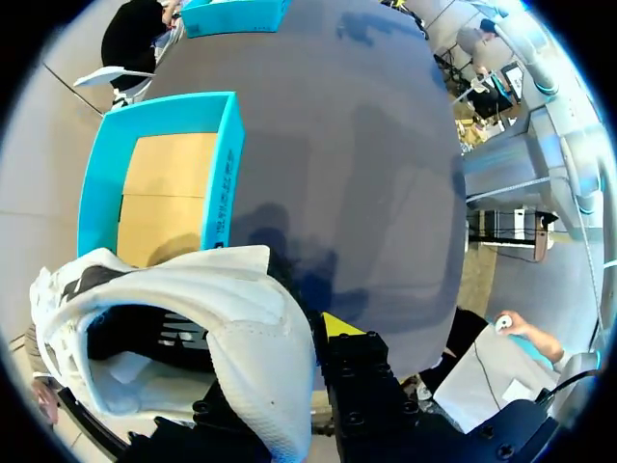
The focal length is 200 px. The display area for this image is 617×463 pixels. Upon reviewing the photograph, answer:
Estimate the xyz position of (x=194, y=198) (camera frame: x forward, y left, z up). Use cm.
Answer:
(36.0, 22.5, 7.6)

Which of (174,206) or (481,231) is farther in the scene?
(481,231)

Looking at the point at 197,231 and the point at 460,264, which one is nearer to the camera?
the point at 197,231

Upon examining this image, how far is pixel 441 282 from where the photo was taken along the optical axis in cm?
46.8

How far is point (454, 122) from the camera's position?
19.09 inches

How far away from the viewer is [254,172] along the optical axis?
1.263ft

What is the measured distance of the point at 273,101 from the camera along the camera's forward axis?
0.388 meters

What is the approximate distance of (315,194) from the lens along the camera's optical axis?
1.332ft

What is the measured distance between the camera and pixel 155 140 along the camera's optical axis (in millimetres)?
337

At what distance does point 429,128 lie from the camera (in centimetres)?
46.1

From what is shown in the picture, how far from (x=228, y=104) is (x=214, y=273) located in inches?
10.57

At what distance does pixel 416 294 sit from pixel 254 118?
572 millimetres

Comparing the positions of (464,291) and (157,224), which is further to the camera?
(464,291)

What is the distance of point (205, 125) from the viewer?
1.083 feet

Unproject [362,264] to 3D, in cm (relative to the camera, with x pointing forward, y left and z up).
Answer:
(42.5, -11.9, -6.2)

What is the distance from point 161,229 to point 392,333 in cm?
59.2

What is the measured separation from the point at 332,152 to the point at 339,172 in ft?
0.152
